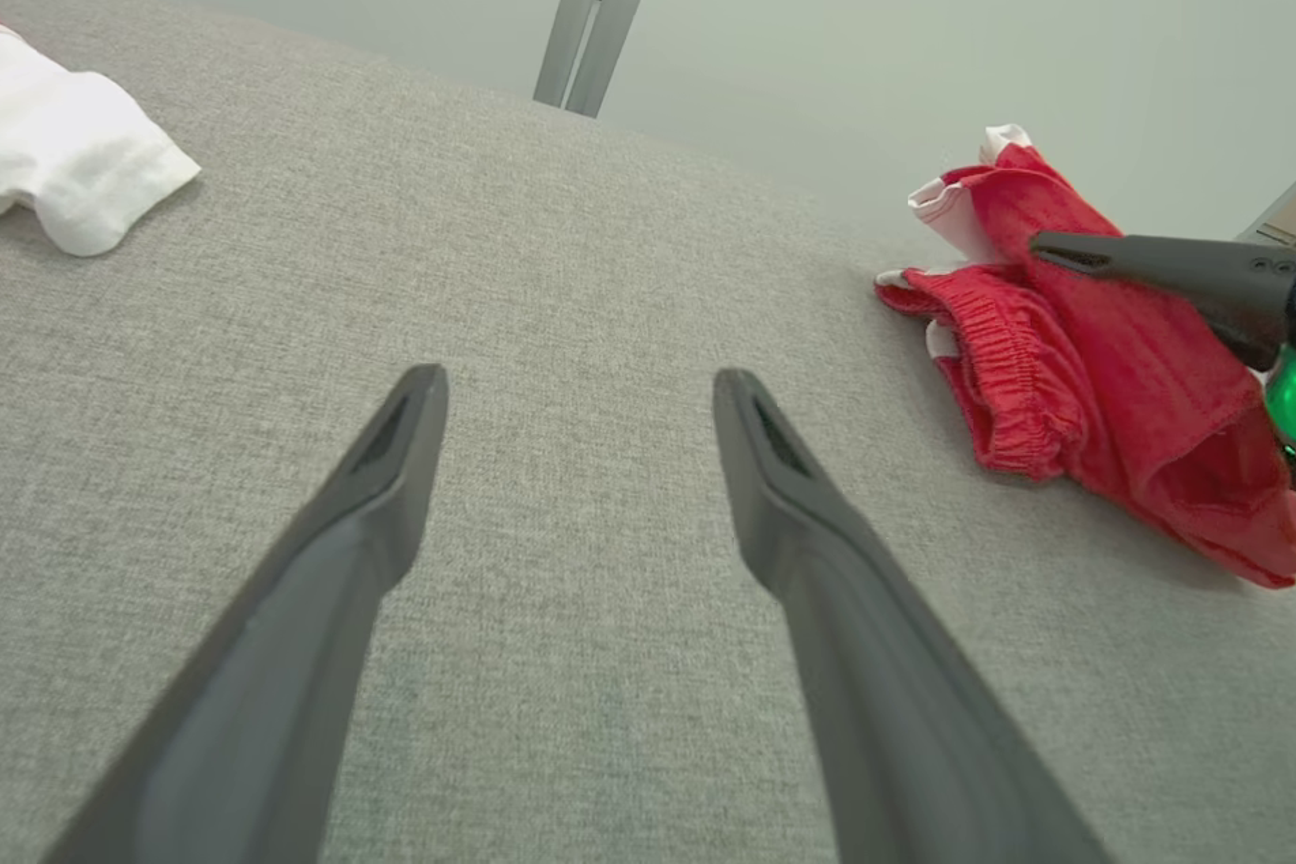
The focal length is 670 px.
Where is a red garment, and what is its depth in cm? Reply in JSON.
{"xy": [1107, 396], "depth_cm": 23.4}
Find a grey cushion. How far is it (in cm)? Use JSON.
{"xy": [23, 430], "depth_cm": 15.4}
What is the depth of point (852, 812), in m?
0.060
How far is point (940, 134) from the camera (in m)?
0.784
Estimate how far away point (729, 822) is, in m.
0.145
